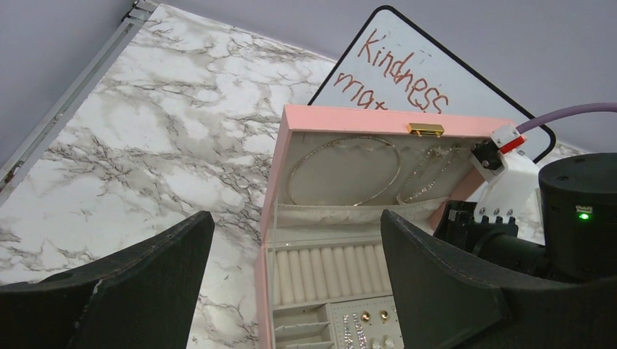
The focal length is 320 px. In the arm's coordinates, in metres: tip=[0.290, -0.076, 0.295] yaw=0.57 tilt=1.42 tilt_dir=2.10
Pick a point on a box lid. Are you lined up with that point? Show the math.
Box lid: at (365, 161)
Where the gripper would land if lowered straight down: (241, 310)
Gap right in the image ~ 0.087 m
Gap up in the image ~ 0.107 m
Image right, in the arm's axes = (cos(yaw), sin(yaw)) = (cos(0.57), sin(0.57)) = (0.842, 0.540)
Image up, in the arm's axes = (-sin(yaw), cos(yaw)) = (-0.540, 0.842)
Move = gap right * image right + gap up * image up = 0.087 * (0.842, 0.540) + 0.107 * (-0.540, 0.842) = (0.015, 0.137) m
Target = tip + move = (0.290, -0.076) + (0.015, 0.137) = (0.305, 0.061) m
Distance to move = sqrt(0.015**2 + 0.137**2) = 0.138 m
Lined up (within 0.02 m)? 0.138 >= 0.02, so no
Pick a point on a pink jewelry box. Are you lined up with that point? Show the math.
Pink jewelry box: at (322, 276)
Where the gripper would land if lowered straight down: (241, 310)
Gap right in the image ~ 0.081 m
Gap up in the image ~ 0.028 m
Image right, in the arm's axes = (cos(yaw), sin(yaw)) = (cos(0.57), sin(0.57)) = (0.842, 0.540)
Image up, in the arm's axes = (-sin(yaw), cos(yaw)) = (-0.540, 0.842)
Move = gap right * image right + gap up * image up = 0.081 * (0.842, 0.540) + 0.028 * (-0.540, 0.842) = (0.053, 0.067) m
Target = tip + move = (0.290, -0.076) + (0.053, 0.067) = (0.343, -0.009) m
Distance to move = sqrt(0.053**2 + 0.067**2) = 0.085 m
Lined up (within 0.02 m)? 0.085 >= 0.02, so no
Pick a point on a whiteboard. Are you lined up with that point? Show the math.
Whiteboard: at (397, 72)
Where the gripper would land if lowered straight down: (241, 310)
Gap right in the image ~ 0.172 m
Gap up in the image ~ 0.300 m
Image right, in the arm's axes = (cos(yaw), sin(yaw)) = (cos(0.57), sin(0.57)) = (0.842, 0.540)
Image up, in the arm's axes = (-sin(yaw), cos(yaw)) = (-0.540, 0.842)
Move = gap right * image right + gap up * image up = 0.172 * (0.842, 0.540) + 0.300 * (-0.540, 0.842) = (-0.017, 0.345) m
Target = tip + move = (0.290, -0.076) + (-0.017, 0.345) = (0.273, 0.269) m
Distance to move = sqrt((-0.017)**2 + 0.345**2) = 0.345 m
Lined up (within 0.02 m)? 0.345 >= 0.02, so no
